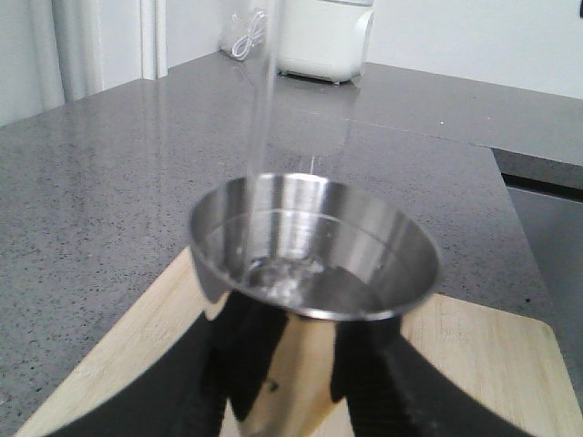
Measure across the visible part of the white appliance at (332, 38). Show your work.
True size ≈ 18.6 cm
Opposite edges: (280, 34), (367, 42)
Size in the image = √((367 − 280)² + (42 − 34)²) = 87 px
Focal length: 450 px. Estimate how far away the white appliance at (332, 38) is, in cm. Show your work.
Distance = focal length × true size ÷ size in the image = 450 × 18.6 ÷ 87 = 96.2 cm
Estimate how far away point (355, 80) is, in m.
1.05
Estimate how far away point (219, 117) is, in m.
0.70
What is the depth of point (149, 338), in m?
0.27
